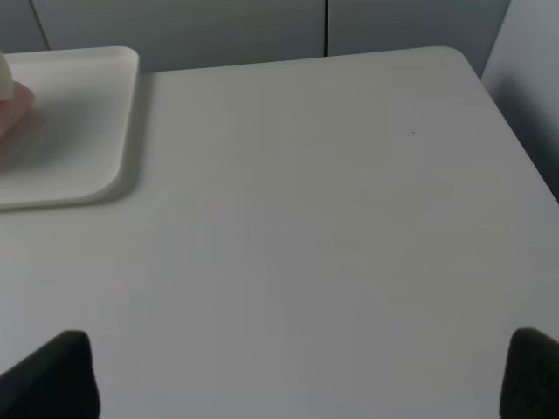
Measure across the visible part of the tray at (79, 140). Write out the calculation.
Physical span ~ 12.5 cm
Edge pixels: (17, 128), (128, 128)
Span in pixels = 128 - 17 = 111 px
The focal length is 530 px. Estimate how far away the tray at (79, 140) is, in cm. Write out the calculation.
Distance = focal length * physical span / span in pixels = 530 * 12.5 / 111 = 59.7 cm
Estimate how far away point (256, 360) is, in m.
0.396
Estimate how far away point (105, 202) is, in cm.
50.3
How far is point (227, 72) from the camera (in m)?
0.639
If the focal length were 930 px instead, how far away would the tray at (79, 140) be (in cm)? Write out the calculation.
Distance = focal length * physical span / span in pixels = 930 * 12.5 / 111 = 104.7 cm
